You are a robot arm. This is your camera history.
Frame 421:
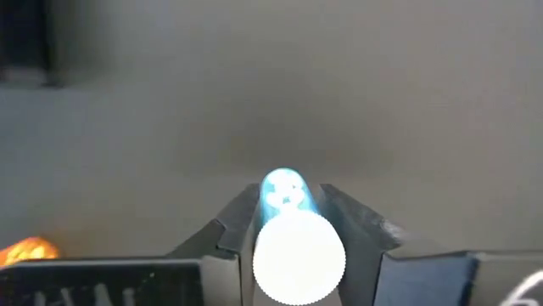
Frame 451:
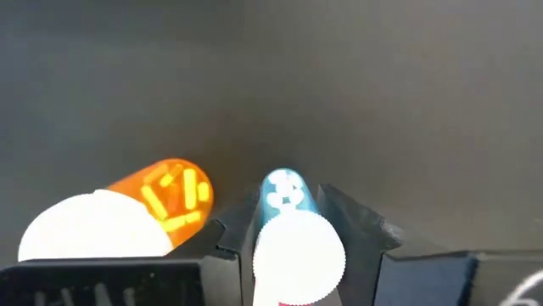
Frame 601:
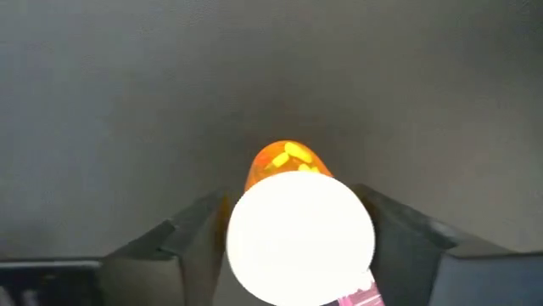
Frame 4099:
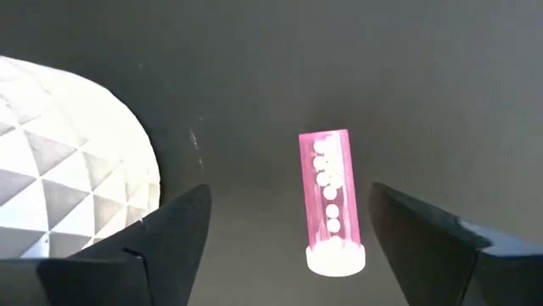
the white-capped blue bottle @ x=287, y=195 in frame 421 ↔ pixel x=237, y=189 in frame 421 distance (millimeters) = 76
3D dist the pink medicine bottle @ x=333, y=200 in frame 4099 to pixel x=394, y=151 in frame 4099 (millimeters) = 35
